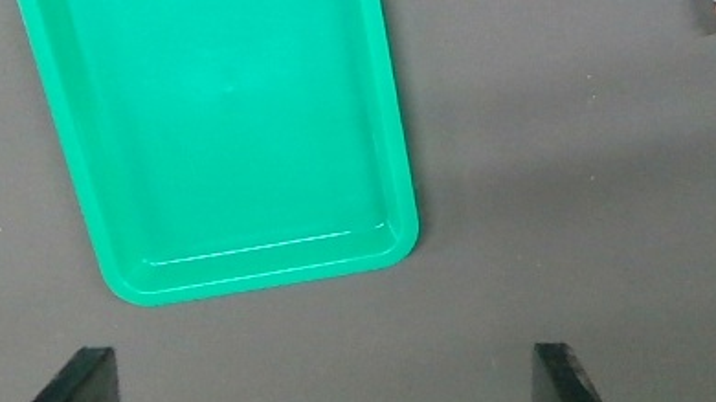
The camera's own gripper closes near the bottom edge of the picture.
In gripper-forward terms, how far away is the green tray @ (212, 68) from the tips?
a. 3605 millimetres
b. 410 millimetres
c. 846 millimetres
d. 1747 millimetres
b. 410 millimetres
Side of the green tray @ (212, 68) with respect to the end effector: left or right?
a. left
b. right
a. left
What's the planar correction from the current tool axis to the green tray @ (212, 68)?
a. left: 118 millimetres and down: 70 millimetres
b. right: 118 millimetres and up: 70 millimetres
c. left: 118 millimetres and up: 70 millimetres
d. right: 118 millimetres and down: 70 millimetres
c. left: 118 millimetres and up: 70 millimetres
